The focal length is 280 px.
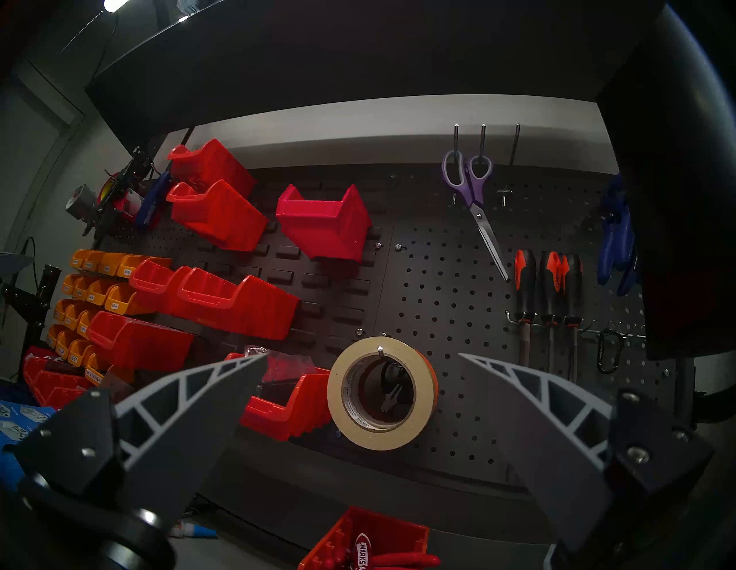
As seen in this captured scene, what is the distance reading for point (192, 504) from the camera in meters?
0.424

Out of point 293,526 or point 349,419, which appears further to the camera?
point 293,526

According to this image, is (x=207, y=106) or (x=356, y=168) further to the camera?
(x=207, y=106)

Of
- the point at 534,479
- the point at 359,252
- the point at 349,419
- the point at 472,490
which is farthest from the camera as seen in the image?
the point at 359,252

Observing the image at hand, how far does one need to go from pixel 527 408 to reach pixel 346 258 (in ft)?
1.352

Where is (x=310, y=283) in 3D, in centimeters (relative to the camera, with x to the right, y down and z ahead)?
(-9.3, 0.2, 49.1)

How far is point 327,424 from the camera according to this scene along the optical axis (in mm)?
402

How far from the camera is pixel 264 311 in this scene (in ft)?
1.270

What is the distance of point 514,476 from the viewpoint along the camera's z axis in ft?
1.024

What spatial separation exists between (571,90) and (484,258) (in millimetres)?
410

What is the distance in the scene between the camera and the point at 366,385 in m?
0.382

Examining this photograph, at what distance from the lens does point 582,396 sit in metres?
0.063

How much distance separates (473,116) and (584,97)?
275mm

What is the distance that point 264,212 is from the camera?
0.585 metres

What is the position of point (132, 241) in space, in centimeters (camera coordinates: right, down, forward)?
(-64.2, -11.6, 69.6)

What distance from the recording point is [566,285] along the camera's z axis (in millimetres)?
357

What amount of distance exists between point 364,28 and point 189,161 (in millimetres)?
405

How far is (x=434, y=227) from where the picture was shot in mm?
469

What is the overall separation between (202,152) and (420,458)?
23.76 inches

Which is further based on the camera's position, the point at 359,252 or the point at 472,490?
the point at 359,252

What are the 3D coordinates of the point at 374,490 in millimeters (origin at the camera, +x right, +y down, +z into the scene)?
(15, 287, 357)

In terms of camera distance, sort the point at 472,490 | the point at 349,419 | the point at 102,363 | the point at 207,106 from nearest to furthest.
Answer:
the point at 349,419
the point at 472,490
the point at 102,363
the point at 207,106

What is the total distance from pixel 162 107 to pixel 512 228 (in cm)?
96.8
